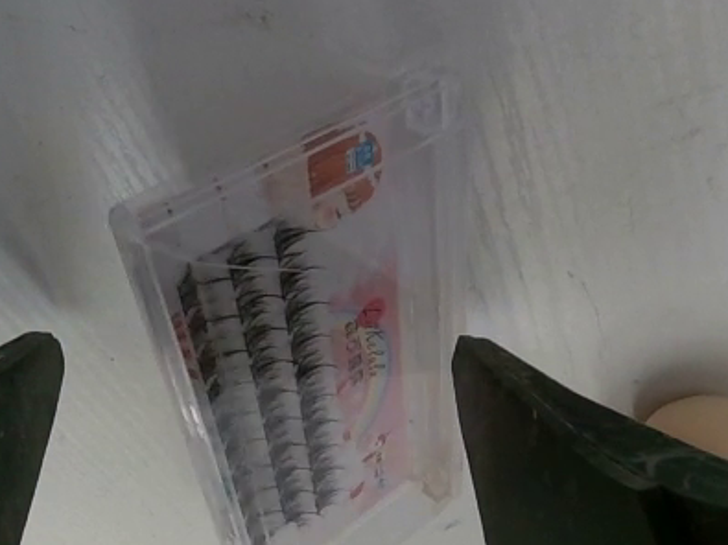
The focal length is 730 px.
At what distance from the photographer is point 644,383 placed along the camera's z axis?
0.182 meters

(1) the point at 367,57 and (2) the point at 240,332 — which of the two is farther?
(2) the point at 240,332

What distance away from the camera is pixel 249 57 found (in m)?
0.123

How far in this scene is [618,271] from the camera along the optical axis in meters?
0.160

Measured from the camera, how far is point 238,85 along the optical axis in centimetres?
12.6

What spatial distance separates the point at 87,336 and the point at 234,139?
61mm

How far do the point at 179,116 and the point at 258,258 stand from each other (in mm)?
32

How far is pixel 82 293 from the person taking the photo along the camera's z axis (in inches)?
5.92

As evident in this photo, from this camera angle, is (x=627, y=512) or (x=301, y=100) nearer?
(x=627, y=512)

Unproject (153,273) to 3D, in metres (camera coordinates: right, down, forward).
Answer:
(-0.041, 0.000, 0.138)

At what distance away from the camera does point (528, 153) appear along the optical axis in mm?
140

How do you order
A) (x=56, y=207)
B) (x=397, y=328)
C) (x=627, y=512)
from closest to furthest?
(x=627, y=512) < (x=56, y=207) < (x=397, y=328)

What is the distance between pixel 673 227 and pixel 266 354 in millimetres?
87

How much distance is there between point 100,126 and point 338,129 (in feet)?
0.143

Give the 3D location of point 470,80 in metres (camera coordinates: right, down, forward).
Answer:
(0.019, -0.034, 0.130)

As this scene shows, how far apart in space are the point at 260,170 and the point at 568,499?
0.078 meters

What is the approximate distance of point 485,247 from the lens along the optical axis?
153 mm

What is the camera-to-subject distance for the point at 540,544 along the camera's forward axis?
0.104m

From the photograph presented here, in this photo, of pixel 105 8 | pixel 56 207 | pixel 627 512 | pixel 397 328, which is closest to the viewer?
pixel 627 512

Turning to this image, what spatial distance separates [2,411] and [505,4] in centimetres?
10.8

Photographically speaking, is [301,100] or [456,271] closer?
[301,100]

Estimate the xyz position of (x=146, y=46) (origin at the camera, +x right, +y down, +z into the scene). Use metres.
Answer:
(-0.037, -0.039, 0.120)

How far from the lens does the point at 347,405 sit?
0.172 metres
